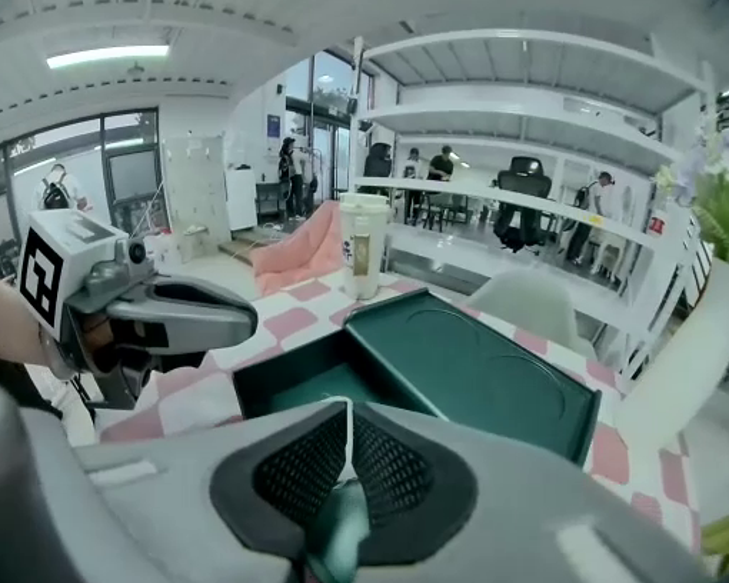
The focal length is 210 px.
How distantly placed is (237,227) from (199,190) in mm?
912

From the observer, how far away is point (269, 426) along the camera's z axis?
70 mm

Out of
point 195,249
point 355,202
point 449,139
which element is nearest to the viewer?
point 355,202

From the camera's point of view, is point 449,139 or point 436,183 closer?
point 436,183

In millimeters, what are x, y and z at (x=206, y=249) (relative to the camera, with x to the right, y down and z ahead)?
(-2623, -723, 3081)

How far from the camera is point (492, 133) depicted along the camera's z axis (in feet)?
3.81

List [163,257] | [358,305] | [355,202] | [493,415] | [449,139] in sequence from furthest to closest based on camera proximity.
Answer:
[163,257] → [449,139] → [358,305] → [355,202] → [493,415]

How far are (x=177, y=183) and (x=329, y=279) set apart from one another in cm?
366.3

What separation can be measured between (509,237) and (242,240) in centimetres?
376.5

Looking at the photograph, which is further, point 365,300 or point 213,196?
point 213,196

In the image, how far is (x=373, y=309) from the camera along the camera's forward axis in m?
0.25

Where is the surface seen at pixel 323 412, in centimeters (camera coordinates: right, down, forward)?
(-1.9, 5.7, 9.2)

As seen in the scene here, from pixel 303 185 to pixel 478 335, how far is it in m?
4.68

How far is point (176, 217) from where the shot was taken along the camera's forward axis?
2572 millimetres

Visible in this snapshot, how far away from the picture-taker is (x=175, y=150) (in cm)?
218.1

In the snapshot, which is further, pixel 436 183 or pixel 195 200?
pixel 195 200

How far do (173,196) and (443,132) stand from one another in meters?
3.60

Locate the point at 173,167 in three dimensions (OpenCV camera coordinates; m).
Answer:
(-2.766, -1.851, 2.268)

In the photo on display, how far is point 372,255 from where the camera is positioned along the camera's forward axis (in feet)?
1.23

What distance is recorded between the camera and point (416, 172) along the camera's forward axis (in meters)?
1.47

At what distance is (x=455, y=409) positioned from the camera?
0.488 ft

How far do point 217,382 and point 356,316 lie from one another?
192mm

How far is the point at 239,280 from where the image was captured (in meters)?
2.40
